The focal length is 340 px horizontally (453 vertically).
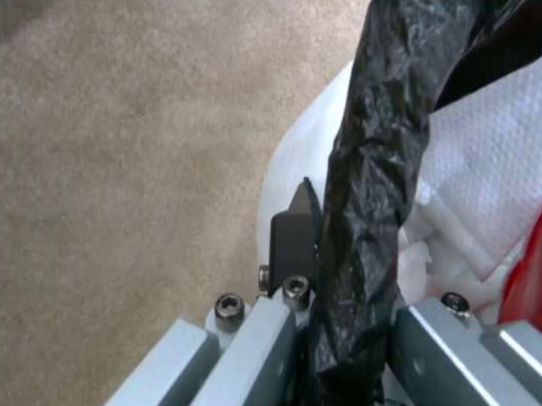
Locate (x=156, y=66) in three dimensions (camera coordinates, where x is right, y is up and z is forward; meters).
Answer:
(-0.183, 0.165, 0.548)

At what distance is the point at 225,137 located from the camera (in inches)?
21.53

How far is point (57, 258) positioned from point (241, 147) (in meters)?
0.28

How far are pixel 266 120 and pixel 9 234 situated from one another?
1.231 feet

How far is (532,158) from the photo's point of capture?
5.41 inches

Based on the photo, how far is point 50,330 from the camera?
392mm

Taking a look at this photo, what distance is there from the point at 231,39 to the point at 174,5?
10.7 cm

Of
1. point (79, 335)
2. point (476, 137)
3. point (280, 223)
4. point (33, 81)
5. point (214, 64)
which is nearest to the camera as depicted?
point (280, 223)

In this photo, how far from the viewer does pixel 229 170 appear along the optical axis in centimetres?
53.0

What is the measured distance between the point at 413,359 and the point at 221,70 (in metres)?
0.55

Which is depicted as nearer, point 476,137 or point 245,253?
point 476,137

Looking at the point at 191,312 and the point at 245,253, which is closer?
the point at 191,312

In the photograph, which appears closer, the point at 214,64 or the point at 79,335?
the point at 79,335

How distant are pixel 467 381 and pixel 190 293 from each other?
1.369ft

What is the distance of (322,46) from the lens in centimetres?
70.0

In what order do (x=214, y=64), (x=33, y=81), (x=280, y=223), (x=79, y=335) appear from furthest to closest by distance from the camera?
(x=214, y=64)
(x=33, y=81)
(x=79, y=335)
(x=280, y=223)

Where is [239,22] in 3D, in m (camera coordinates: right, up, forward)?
(-0.059, 0.257, 0.639)

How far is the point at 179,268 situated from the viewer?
459 mm

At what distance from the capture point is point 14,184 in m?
0.43

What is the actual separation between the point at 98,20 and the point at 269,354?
590mm

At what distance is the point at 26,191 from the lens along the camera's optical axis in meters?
0.43

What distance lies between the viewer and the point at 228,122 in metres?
0.56

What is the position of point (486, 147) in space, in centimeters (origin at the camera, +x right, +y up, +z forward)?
(9.9, 1.9, 14.8)
